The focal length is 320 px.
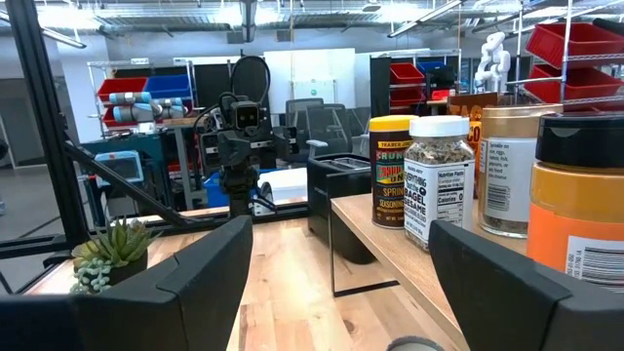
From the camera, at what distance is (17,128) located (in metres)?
4.702

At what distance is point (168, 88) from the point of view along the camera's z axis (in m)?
3.687

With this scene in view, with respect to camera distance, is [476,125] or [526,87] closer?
[476,125]

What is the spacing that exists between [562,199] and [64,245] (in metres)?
0.873

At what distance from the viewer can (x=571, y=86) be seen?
2708 mm

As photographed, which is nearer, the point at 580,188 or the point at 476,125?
the point at 580,188

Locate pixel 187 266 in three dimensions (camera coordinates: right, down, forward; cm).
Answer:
(-2.7, 1.9, 6.8)

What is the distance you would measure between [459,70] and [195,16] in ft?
13.240

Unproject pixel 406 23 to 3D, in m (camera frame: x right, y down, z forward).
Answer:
(1.532, -2.540, 5.203)

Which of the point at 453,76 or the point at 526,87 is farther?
the point at 453,76

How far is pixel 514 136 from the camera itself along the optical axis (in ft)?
0.826

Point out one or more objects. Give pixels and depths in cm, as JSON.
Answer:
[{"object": "white-capped shaker", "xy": [437, 180], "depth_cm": 23.7}]

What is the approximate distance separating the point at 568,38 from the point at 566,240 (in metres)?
3.526

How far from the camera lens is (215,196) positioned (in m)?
2.116

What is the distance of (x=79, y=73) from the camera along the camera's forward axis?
4647 mm

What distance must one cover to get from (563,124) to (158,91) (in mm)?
4129

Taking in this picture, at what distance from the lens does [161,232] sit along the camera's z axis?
2.377 ft

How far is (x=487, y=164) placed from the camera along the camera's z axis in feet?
0.905
